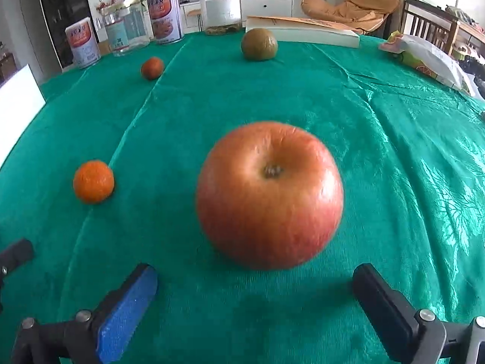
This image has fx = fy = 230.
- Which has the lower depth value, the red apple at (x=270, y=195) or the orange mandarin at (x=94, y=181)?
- The red apple.
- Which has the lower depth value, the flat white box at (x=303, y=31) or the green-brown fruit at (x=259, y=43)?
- The green-brown fruit.
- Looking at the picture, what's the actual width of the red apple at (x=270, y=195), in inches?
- 2.5 inches.
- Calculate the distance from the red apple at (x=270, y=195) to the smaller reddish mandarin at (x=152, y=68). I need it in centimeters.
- 26.8 centimeters.
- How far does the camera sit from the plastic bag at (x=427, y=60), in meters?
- 0.260 meters.
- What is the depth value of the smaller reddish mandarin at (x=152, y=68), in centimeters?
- 24.5 centimeters.
